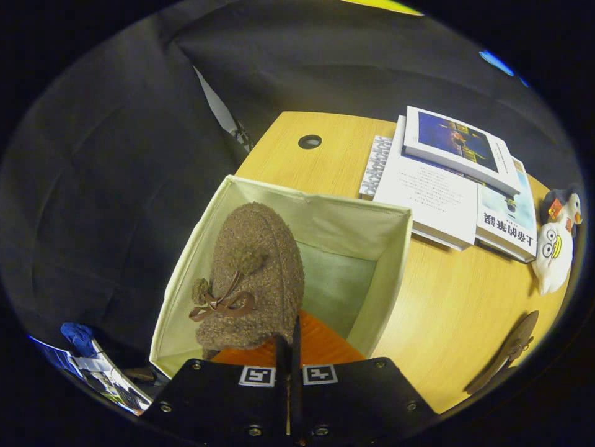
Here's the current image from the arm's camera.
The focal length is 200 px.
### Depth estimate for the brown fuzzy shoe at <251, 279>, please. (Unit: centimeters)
12.3

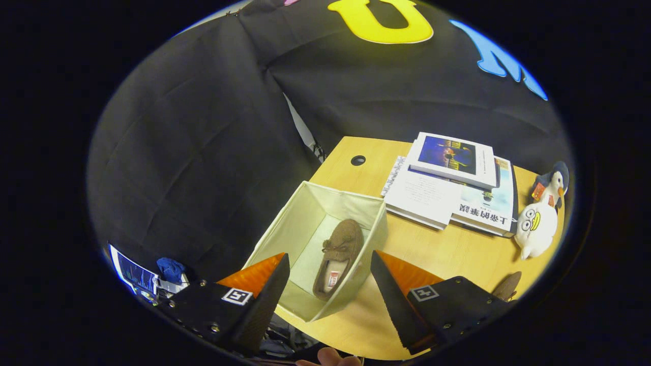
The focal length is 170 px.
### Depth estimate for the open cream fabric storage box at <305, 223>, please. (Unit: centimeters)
41.3

